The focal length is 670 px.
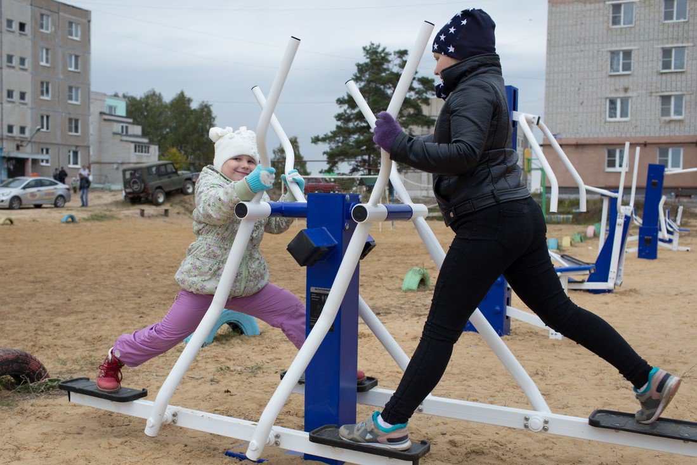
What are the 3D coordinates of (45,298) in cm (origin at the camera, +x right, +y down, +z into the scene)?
(-314, 68, 694)

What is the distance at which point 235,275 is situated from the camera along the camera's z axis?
285 cm

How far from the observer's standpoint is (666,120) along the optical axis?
1363 inches

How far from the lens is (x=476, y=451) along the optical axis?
2967mm

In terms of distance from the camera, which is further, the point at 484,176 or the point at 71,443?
the point at 71,443

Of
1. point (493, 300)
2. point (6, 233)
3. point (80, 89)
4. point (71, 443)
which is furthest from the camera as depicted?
point (80, 89)

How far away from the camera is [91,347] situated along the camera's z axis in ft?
16.0

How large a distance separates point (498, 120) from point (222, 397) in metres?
2.26

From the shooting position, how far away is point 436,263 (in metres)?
2.82

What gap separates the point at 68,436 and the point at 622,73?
3734cm

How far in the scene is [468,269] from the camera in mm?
2328

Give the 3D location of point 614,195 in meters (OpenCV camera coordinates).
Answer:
(2.90, -0.41, 7.30)

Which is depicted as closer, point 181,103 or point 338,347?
point 338,347

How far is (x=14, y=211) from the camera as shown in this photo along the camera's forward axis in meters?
21.3

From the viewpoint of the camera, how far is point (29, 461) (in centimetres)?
269

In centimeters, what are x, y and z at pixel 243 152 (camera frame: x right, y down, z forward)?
(-50, -38, 316)

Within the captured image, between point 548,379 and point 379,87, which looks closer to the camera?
point 548,379

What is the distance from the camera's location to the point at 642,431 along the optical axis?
8.08ft

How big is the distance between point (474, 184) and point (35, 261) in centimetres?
930

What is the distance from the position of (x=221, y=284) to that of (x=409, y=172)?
29021 millimetres

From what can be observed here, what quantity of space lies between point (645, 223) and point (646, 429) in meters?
9.58

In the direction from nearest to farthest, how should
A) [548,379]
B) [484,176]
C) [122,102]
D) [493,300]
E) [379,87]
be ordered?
[484,176]
[548,379]
[493,300]
[379,87]
[122,102]

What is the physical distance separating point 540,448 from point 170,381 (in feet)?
5.42
